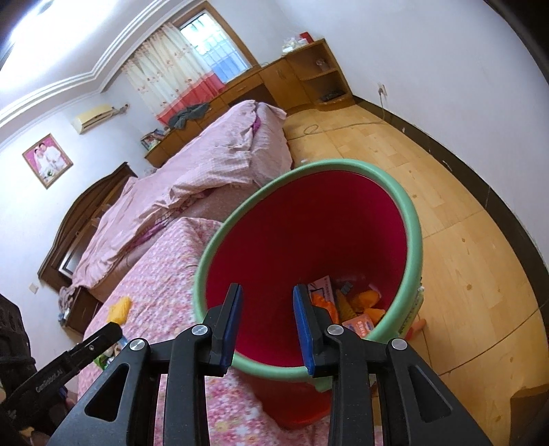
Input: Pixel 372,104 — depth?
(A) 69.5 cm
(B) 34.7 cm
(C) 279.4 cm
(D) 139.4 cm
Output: D
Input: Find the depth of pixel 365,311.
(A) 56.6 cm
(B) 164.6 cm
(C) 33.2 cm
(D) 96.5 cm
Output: C
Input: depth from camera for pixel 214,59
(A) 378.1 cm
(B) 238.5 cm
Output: B
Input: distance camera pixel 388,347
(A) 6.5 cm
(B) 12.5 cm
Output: A
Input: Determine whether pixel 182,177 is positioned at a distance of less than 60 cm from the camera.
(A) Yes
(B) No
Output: B
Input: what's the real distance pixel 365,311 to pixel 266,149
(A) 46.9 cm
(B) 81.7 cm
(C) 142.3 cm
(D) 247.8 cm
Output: B
